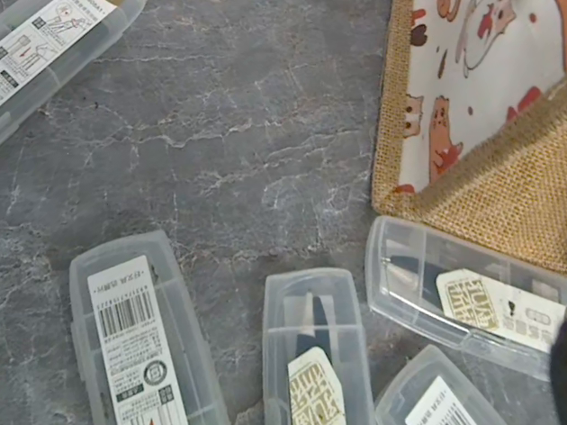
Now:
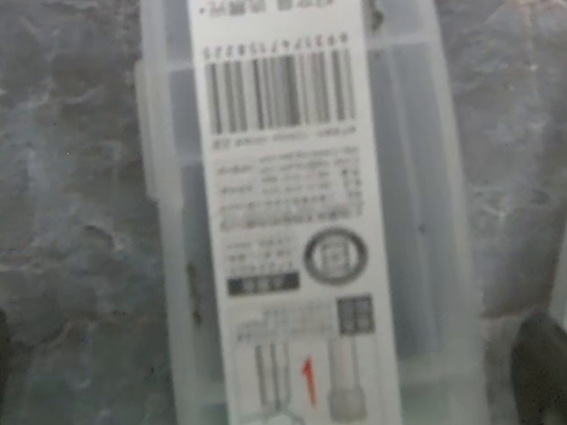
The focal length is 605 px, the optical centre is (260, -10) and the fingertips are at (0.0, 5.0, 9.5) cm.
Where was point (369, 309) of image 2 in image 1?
[170, 390]
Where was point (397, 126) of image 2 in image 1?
[170, 315]
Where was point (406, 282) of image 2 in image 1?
[183, 375]
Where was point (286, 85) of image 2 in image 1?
[128, 311]
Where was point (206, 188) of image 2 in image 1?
[104, 360]
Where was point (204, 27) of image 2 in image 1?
[96, 297]
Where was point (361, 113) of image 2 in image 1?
[156, 314]
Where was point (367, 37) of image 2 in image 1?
[154, 285]
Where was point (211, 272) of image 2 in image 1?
[110, 394]
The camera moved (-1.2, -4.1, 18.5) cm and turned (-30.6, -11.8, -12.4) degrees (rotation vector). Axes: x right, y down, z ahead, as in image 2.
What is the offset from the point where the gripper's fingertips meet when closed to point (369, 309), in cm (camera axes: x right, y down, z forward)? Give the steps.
Same point in image 1: (170, 390)
Lens distortion: small, but non-square pixels can throw off triangulation
Depth by eye ≈ 8.4 cm
Right of the camera ≈ 1.5 cm
Down from the camera ≈ 4.1 cm
Offset = (right, down, depth) - fingertips = (1.5, 4.1, 8.4) - (0.0, 5.0, 9.5) = (1.5, -0.9, -1.1) cm
Between the fingers? maybe
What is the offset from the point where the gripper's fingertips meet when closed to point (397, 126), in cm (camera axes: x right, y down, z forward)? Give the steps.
Same point in image 1: (170, 315)
Lens distortion: small, but non-square pixels can throw off triangulation
Depth by eye ≈ 8.4 cm
Right of the camera = (x - centre x) * depth / focal length = (397 - 260) * 8.4 / 605 = 1.9 cm
Down from the camera = (y - centre y) * depth / focal length = (126 - (-10)) * 8.4 / 605 = 1.9 cm
Offset = (right, down, depth) - fingertips = (1.9, 1.9, 8.4) - (0.0, 5.0, 9.5) = (1.9, -3.1, -1.1) cm
Between the fingers? no
